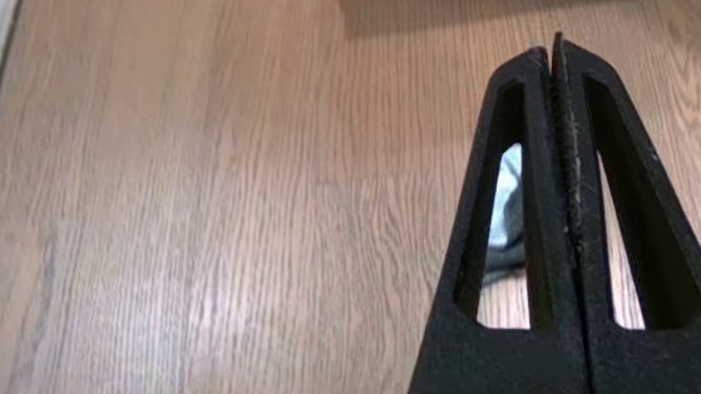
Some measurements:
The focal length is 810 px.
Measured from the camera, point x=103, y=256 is 89.5 cm away.
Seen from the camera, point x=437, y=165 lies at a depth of 83.9 cm.
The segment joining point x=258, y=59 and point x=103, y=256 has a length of 27.1 cm.
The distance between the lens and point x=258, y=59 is 95.8 cm.
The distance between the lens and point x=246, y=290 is 83.6 cm.
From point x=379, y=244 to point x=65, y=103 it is 43.0 cm.
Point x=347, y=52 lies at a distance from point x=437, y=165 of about 18.8 cm.
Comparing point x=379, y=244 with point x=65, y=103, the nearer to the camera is point x=379, y=244.
